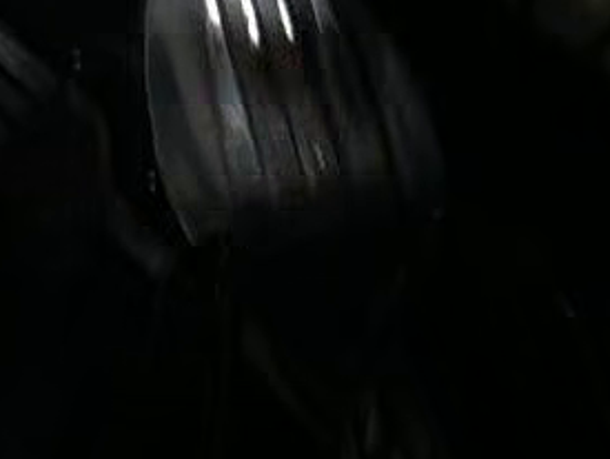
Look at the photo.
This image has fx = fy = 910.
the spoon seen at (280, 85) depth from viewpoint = 4.9 inches
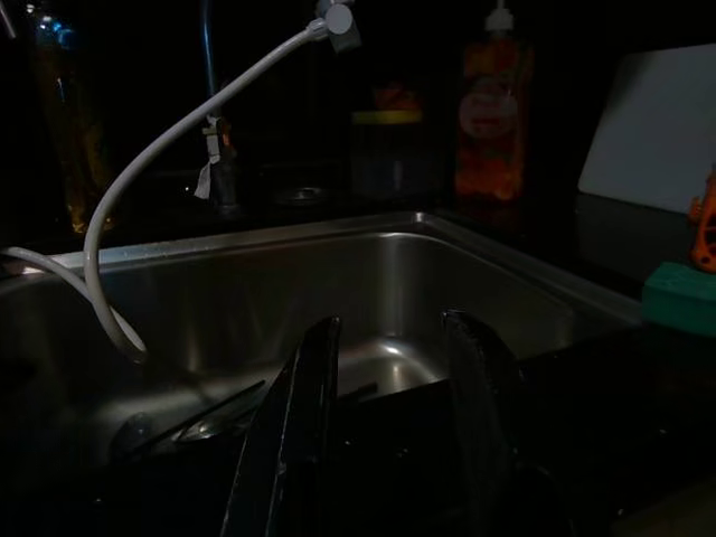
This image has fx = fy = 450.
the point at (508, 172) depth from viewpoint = 23.7 inches
